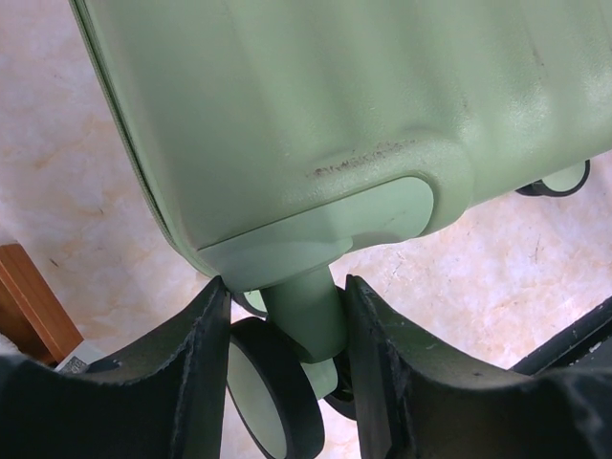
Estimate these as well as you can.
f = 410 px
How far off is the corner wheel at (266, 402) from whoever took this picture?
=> 5.2 inches
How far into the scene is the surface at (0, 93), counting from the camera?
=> 12.3 inches
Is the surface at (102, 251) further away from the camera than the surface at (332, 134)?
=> Yes
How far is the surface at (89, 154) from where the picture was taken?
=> 13.0 inches
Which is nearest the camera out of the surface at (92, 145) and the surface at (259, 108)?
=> The surface at (259, 108)
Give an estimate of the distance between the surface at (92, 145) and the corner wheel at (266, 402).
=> 11.3 inches
